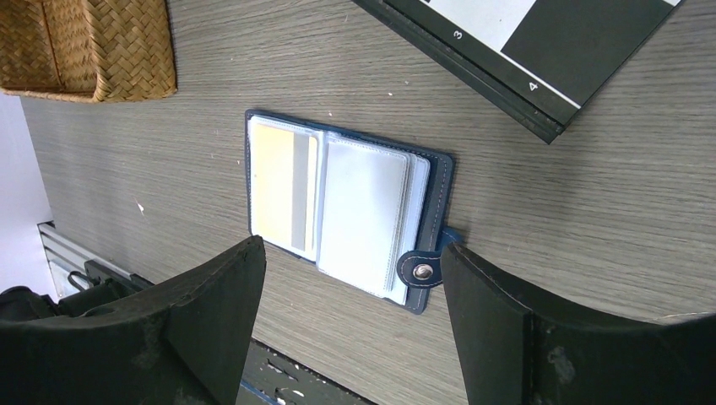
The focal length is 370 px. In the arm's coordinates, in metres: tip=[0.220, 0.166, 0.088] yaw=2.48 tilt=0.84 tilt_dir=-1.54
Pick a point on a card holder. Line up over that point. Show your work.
Card holder: pixel (349, 189)
Going straight down, the gripper lands at: (426, 207)
Error right in the picture ≈ -0.051 m
Error up in the picture ≈ 0.004 m
Picture right, in the arm's axes = (cos(yaw), sin(yaw)) = (cos(2.48), sin(2.48)) = (-0.789, 0.614)
Picture up, in the arm's axes = (-sin(yaw), cos(yaw)) = (-0.614, -0.789)
Move = error right × picture right + error up × picture up = -0.051 × (-0.789, 0.614) + 0.004 × (-0.614, -0.789) = (0.038, -0.034) m
Goal = tip + move = (0.220, 0.166) + (0.038, -0.034) = (0.258, 0.132) m
Distance to move = √(0.038² + (-0.034)²) = 0.051 m
Lined up before moving (within 0.02 m)? 0.051 ≥ 0.02, so no
